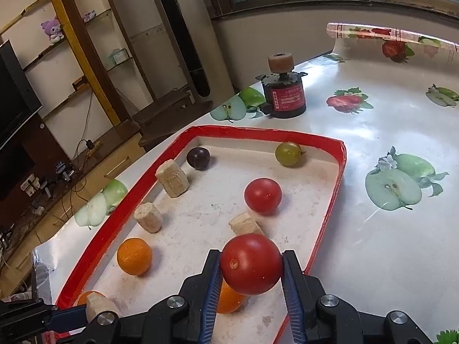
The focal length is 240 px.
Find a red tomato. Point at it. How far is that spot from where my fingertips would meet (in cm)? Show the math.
Where the fingertips would meet: at (252, 261), depth ≈ 12.9 cm
Red tomato: at (251, 260), depth ≈ 10.3 cm
Ahead = object depth − fingertip depth = 10.3 − 12.9 = -2.6 cm
Right of the fingertips ≈ -0.1 cm
Down from the fingertips ≈ -0.8 cm
Total distance = √(ahead² + right² + down²) = √((-2.6)² + (-0.1)² + (-0.8)²) = 2.7 cm
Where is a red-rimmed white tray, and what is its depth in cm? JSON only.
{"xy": [196, 220], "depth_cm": 23.1}
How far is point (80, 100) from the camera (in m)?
1.44
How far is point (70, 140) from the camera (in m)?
1.53
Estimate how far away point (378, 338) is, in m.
0.06
